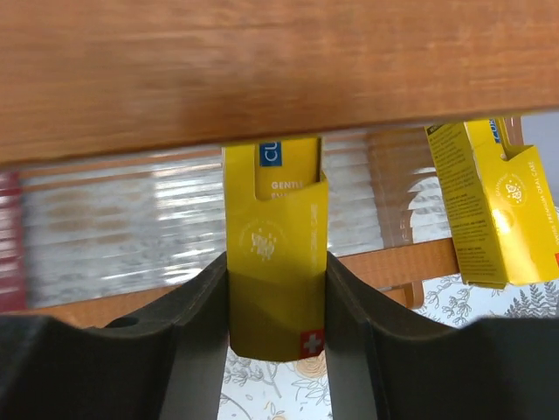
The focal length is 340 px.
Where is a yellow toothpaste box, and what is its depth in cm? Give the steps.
Location: (274, 183)
Opposite edges: (227, 252), (326, 248)
Span in pixels = sqrt((326 - 227)**2 + (252 - 248)**2) = 99 px
True span ~ 3.4 cm
Distance = focal length * true span / span in pixels = 340 * 3.4 / 99 = 11.7 cm
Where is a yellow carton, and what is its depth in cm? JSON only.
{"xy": [493, 184], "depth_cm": 15.6}
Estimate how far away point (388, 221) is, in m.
0.34
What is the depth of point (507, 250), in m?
0.15
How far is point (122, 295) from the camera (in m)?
0.16
